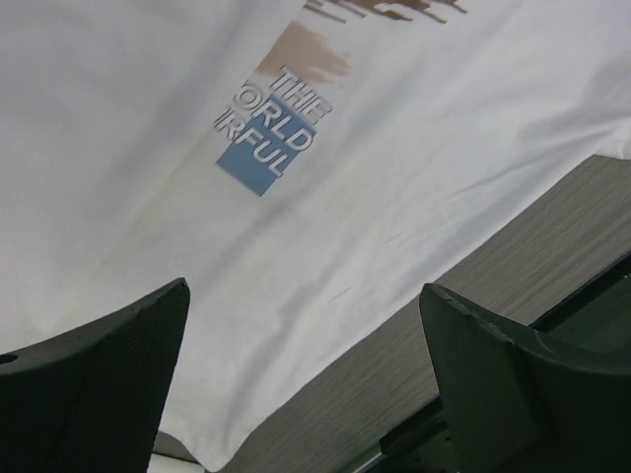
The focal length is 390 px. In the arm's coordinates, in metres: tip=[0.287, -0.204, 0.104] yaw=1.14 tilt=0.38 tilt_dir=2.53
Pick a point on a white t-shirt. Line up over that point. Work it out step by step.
White t-shirt: at (310, 191)
Where the gripper would land: (298, 195)
Offset right in the picture ≈ 0.008 m
Offset up in the picture ≈ 0.002 m
Picture right, in the arm's axes = (cos(yaw), sin(yaw)) = (cos(1.14), sin(1.14)) = (0.418, 0.909)
Picture up, in the arm's axes = (-sin(yaw), cos(yaw)) = (-0.909, 0.418)
Move = offset right * picture right + offset up * picture up = 0.008 * (0.418, 0.909) + 0.002 * (-0.909, 0.418) = (0.002, 0.008) m
New position = tip + move = (0.287, -0.204) + (0.002, 0.008) = (0.289, -0.196) m
Distance to move = sqrt(0.002^2 + 0.008^2) = 0.008 m
Lined up before the move (within 0.02 m)? 0.008 < 0.02, so yes
